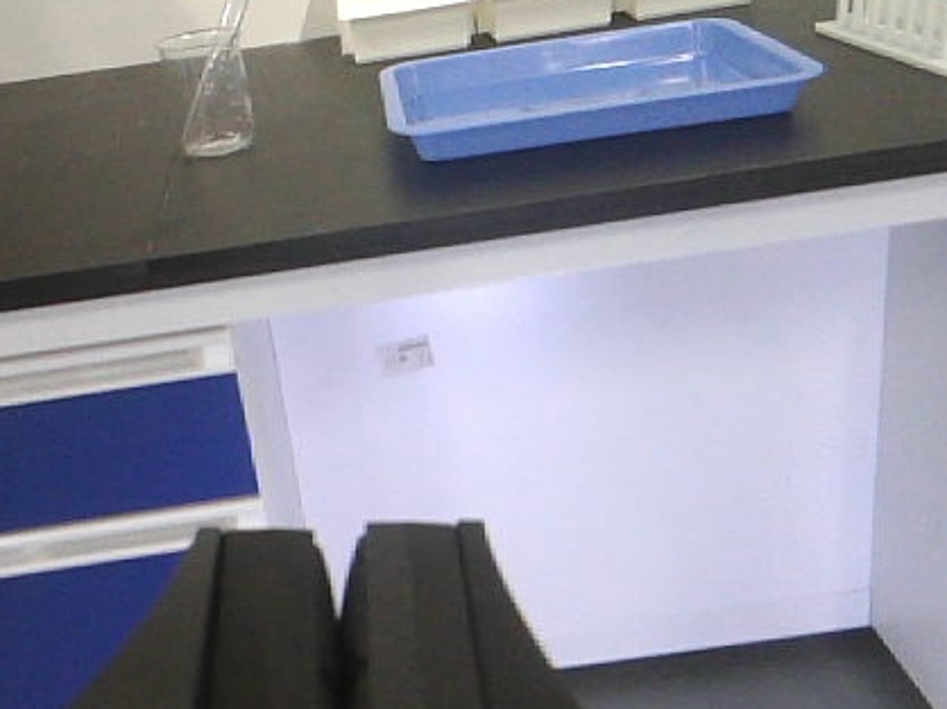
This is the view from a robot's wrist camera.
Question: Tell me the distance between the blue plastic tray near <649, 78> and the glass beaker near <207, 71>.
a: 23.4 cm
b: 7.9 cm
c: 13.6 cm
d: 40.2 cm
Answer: d

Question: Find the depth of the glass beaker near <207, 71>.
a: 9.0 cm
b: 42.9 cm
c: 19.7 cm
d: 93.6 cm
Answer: d

